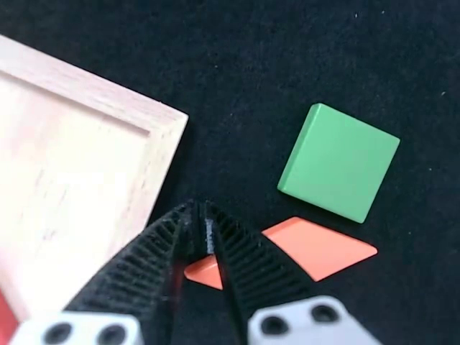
If the green square were shoved to the left across the picture, would it head toward the middle or the edge?
=> the middle
In a selfie-style mirrored version of this photo, is the green square on the right side?
=> no
